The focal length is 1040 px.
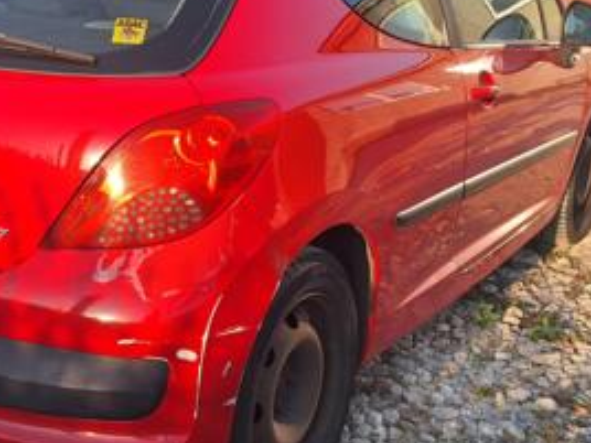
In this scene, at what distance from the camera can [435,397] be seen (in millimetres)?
3445

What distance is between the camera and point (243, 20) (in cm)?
234

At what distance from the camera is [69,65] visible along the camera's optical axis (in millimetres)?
2185

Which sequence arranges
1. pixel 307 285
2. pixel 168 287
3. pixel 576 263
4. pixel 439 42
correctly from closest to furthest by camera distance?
pixel 168 287
pixel 307 285
pixel 439 42
pixel 576 263

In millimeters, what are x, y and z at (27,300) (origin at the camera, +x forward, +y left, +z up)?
(2079, 547, -163)

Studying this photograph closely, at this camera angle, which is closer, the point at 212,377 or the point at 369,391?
the point at 212,377

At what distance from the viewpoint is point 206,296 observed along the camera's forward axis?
2124 mm

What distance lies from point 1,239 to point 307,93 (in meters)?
0.78

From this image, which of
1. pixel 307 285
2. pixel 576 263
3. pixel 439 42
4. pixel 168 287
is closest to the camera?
pixel 168 287

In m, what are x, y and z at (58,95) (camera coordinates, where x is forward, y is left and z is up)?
(2.12, 0.49, 0.26)

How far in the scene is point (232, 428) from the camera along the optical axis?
2304 mm

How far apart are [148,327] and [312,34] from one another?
0.87 meters

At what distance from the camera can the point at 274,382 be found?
2.47 m

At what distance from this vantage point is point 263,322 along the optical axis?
2289mm

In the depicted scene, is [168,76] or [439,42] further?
[439,42]

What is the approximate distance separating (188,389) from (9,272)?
442 mm

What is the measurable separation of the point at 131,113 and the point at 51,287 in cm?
39

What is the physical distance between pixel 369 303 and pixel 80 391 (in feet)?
3.22

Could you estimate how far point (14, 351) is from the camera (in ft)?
6.88

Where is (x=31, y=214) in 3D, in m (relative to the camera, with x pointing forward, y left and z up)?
(2.10, 0.54, 0.01)

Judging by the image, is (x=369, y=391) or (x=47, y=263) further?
(x=369, y=391)

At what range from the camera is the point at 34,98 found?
2121 millimetres

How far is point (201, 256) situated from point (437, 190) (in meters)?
1.15
